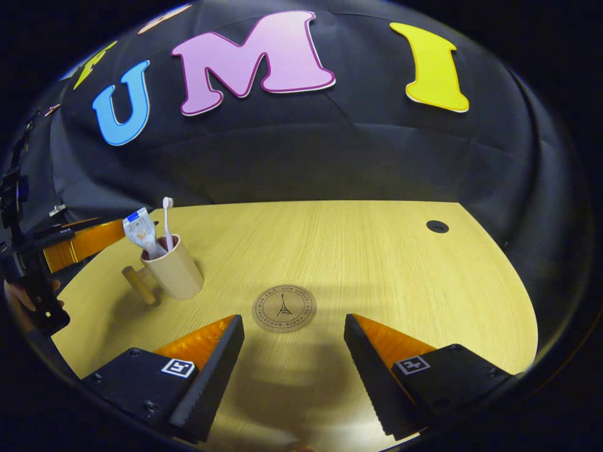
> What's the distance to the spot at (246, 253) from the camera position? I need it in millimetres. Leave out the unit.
379
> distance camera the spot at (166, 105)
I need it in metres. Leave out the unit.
0.349
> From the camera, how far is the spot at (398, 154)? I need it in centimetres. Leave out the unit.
41.2
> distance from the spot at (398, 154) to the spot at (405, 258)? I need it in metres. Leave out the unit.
0.275
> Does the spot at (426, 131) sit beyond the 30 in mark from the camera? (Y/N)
N.
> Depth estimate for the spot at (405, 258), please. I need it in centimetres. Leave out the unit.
31.2
